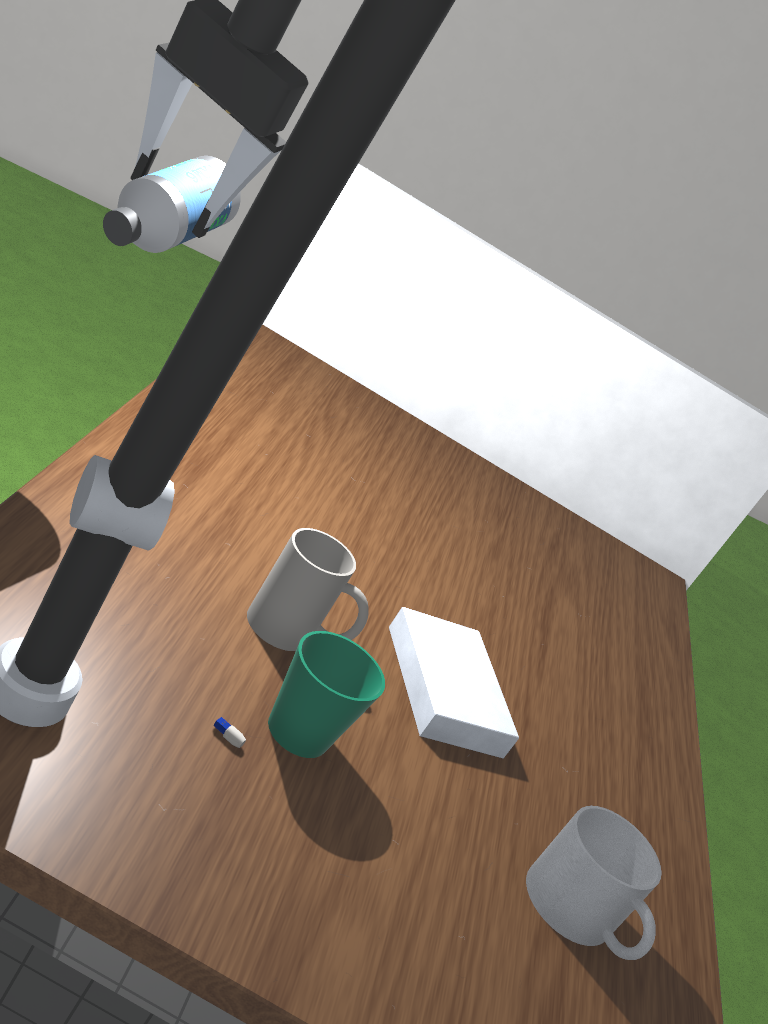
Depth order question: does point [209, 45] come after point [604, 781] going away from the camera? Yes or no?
No
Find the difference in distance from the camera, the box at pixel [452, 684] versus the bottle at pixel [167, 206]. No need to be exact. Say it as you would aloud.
One hundred seventy-nine millimetres
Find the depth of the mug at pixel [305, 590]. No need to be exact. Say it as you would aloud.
One thousand one hundred three millimetres
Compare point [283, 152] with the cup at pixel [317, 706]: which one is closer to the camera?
Point [283, 152]
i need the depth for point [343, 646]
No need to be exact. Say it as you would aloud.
One thousand forty-eight millimetres
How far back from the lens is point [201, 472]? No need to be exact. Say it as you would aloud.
One thousand three hundred twenty-eight millimetres
